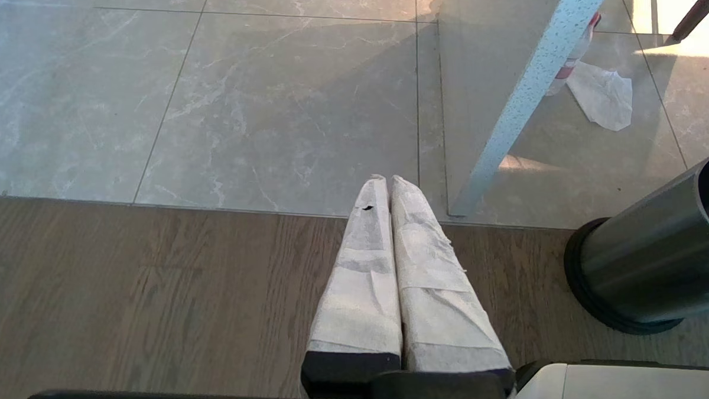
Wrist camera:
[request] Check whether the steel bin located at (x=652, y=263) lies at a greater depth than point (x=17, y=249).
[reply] No
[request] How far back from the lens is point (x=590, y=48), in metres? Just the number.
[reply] 1.049
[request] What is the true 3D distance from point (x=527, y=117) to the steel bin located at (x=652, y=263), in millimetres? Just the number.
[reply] 293
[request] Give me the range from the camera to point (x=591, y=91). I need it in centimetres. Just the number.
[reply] 97.4
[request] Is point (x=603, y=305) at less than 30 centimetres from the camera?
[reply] No
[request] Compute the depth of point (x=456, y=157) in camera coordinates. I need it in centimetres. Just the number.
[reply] 77.5
